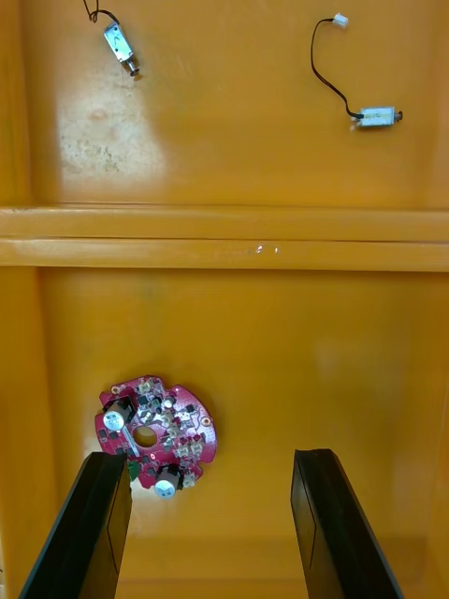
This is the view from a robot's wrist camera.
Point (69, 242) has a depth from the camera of 19 cm.
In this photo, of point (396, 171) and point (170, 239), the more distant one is point (396, 171).
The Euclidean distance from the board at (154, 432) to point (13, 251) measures 16 cm.
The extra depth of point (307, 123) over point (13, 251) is 5 cm.
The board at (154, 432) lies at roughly 27 cm from the camera.
